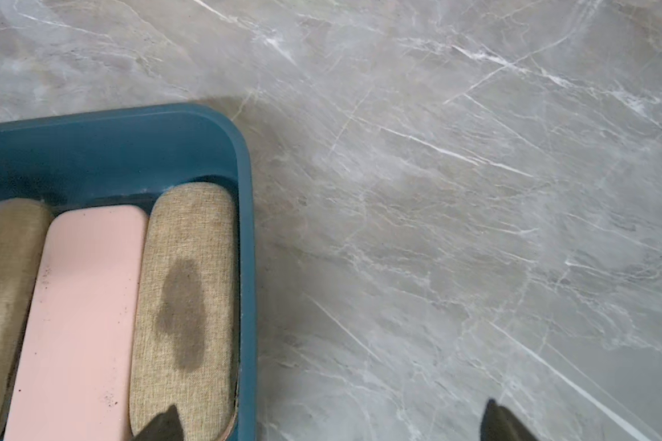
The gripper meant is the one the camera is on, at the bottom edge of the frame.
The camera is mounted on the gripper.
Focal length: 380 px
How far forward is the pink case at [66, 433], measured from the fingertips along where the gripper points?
Approximately 3.1 inches
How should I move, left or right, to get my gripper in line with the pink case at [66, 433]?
Left
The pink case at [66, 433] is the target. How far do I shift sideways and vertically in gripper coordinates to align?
5.7 inches left and 4.4 inches down
